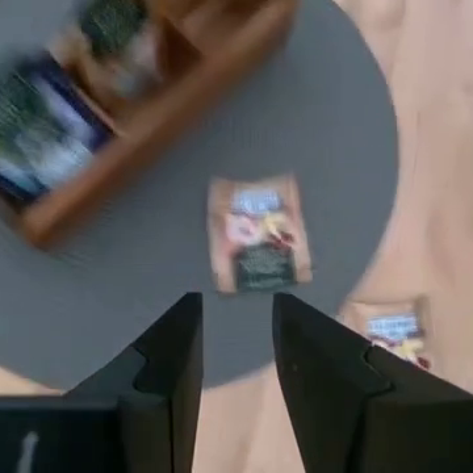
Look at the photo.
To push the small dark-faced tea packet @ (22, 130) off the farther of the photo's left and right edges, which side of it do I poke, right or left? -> Left.
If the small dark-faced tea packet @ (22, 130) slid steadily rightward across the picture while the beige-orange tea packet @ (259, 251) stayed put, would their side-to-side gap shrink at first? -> Yes.
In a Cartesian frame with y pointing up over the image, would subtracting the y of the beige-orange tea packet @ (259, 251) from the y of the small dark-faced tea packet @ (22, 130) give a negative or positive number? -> Positive.
